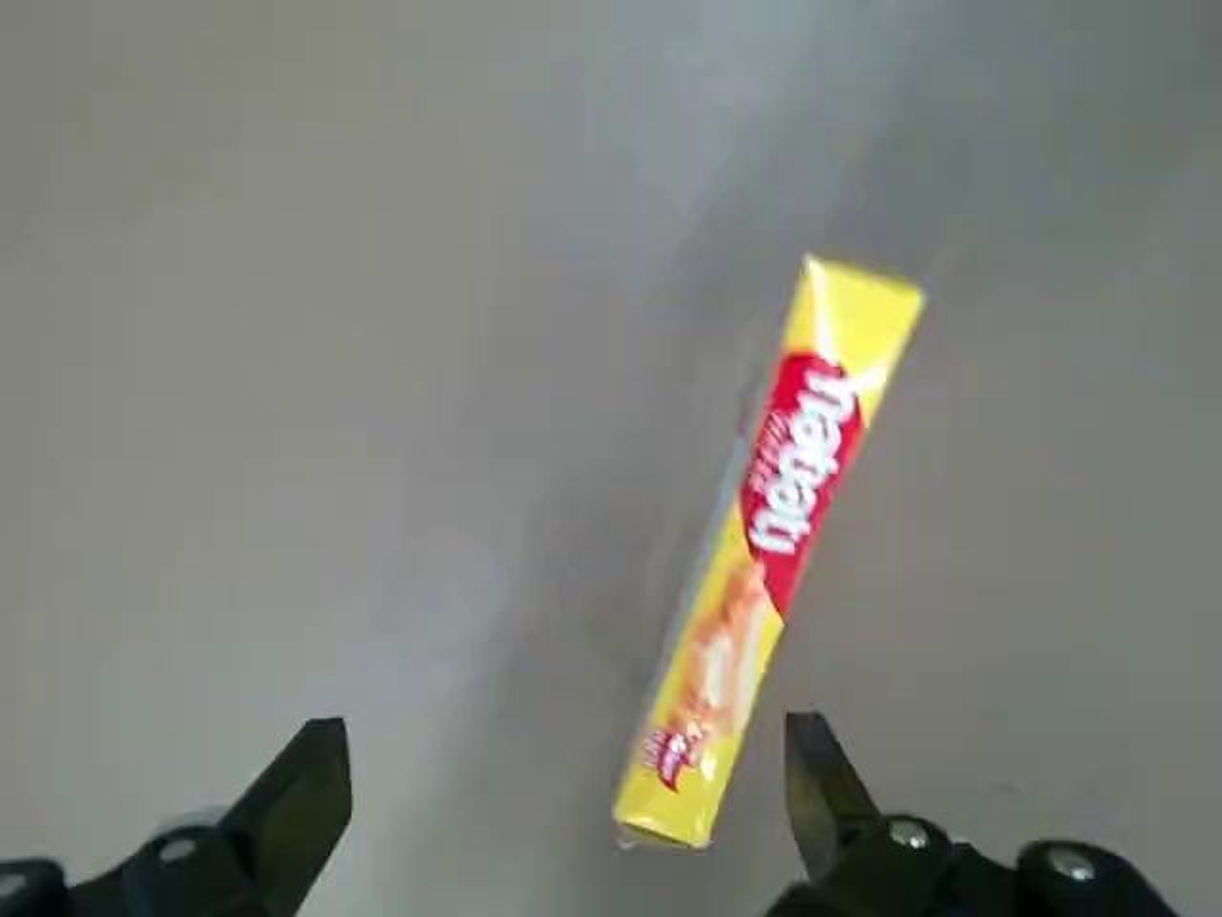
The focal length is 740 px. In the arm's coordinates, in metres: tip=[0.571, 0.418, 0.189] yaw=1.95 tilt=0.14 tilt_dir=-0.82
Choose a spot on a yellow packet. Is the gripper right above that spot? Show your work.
Yellow packet: at (850, 319)
Spot straight below the gripper: (645, 521)
Gap right in the image ≈ 0.067 m
Gap up in the image ≈ 0.084 m
Image right, in the arm's axes = (cos(yaw), sin(yaw)) = (cos(1.95), sin(1.95)) = (-0.370, 0.929)
Image up, in the arm's axes = (-sin(yaw), cos(yaw)) = (-0.929, -0.370)
Move = gap right · image right + gap up · image up = 0.067 · (-0.370, 0.929) + 0.084 · (-0.929, -0.370) = (-0.103, 0.031) m
Goal = tip + move = (0.571, 0.418) + (-0.103, 0.031) = (0.468, 0.449) m
Length of the move = √((-0.103)² + 0.031²) = 0.108 m
Lined up (within 0.02 m)? 0.108 ≥ 0.02, so no
